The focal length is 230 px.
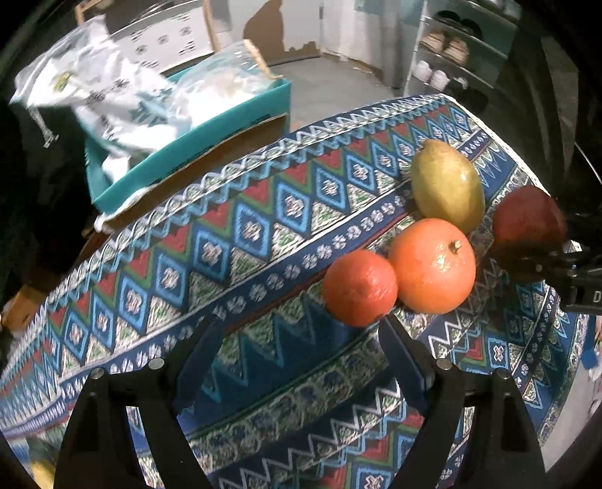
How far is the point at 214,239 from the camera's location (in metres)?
0.16

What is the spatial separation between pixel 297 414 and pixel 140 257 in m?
0.16

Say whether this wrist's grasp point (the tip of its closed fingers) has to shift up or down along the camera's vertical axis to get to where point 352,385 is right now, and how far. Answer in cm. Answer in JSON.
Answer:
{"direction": "down", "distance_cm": 5.1}

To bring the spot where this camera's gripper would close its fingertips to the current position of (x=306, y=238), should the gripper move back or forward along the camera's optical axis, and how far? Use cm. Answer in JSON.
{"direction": "forward", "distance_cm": 3.9}

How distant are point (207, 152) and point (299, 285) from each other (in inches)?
9.70

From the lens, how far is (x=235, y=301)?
0.15 meters

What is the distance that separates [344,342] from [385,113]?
0.788 ft

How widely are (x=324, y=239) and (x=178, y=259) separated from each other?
0.11 metres

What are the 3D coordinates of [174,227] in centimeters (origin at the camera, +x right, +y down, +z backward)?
(-9.4, -2.0, -15.5)

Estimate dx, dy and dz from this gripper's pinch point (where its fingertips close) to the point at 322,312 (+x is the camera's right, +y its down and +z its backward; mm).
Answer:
(16, 5, -21)

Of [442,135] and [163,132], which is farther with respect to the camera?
[163,132]

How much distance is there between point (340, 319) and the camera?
0.416 ft

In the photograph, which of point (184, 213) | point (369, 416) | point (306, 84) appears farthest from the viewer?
point (306, 84)

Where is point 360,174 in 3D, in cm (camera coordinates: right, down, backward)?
(5.4, -7.1, -19.3)

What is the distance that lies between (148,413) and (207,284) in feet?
0.37

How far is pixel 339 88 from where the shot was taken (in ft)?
3.17

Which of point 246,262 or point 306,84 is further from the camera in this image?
point 306,84

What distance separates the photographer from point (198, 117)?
0.921 feet

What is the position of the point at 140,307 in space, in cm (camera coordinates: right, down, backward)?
(-11.6, 3.9, -13.7)

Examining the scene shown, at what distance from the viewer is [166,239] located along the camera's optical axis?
0.15 meters

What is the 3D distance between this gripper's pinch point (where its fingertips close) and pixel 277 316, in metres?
0.02

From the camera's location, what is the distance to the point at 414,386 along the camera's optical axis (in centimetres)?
6.7

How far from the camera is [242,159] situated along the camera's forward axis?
0.18 meters

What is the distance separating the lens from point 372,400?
0.12 meters

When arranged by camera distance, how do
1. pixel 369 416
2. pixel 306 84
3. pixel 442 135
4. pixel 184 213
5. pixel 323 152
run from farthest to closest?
1. pixel 306 84
2. pixel 442 135
3. pixel 323 152
4. pixel 184 213
5. pixel 369 416

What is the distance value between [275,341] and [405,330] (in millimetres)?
83
